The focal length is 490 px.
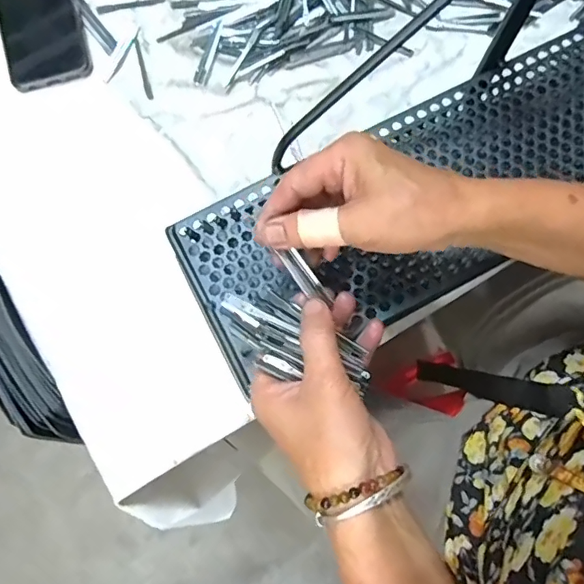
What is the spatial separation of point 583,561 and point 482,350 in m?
0.295

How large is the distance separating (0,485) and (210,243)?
869 millimetres

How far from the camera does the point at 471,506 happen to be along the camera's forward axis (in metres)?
0.402

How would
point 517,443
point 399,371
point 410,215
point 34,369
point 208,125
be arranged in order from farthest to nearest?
point 399,371
point 208,125
point 34,369
point 517,443
point 410,215

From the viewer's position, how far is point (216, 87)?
19.03 inches

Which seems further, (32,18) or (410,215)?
(32,18)

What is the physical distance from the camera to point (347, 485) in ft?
0.834

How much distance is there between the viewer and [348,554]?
0.826ft

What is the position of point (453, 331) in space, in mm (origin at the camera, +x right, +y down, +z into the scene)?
(172, 42, 513)

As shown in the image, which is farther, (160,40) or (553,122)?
(160,40)

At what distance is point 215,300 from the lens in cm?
37.1

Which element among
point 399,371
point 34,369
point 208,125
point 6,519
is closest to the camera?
point 34,369

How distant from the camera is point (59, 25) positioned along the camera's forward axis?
0.508m

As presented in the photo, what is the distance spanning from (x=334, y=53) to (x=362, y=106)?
6.5 cm

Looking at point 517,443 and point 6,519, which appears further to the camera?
point 6,519

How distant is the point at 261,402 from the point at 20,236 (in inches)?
11.96

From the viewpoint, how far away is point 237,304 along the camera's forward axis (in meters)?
0.369

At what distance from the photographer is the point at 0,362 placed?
0.429 meters

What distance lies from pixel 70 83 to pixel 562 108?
451mm

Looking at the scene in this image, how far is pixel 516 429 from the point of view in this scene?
1.271 ft

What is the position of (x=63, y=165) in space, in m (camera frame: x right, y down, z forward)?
(-0.213, -0.118, 0.473)

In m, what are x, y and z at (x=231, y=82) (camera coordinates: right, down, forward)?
(-0.058, -0.203, 0.482)

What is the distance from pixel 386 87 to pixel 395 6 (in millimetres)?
94
